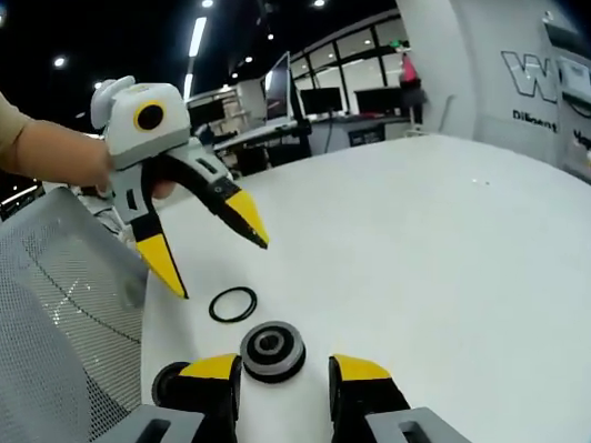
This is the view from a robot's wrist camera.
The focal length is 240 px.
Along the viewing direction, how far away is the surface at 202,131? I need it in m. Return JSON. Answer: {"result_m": 3.101}
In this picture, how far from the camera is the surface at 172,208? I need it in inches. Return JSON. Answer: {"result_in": 19.8}
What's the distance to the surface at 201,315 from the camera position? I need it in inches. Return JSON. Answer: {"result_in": 7.4}
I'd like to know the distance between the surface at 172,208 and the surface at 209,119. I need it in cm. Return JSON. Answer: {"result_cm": 296.2}
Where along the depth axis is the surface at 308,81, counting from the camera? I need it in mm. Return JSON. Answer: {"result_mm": 3753}
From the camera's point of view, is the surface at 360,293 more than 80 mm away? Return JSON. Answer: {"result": true}
